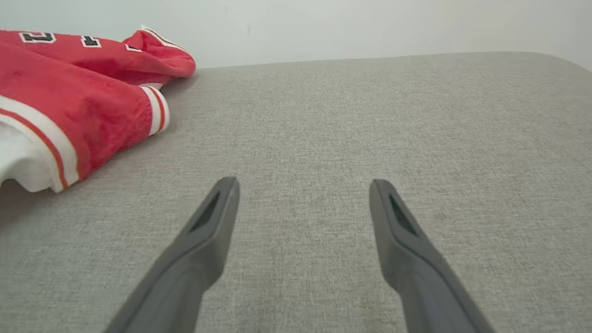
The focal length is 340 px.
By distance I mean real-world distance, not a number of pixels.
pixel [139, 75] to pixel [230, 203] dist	11 inches
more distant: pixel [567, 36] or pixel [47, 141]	Pixel [567, 36]
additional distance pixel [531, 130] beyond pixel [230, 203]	6 inches
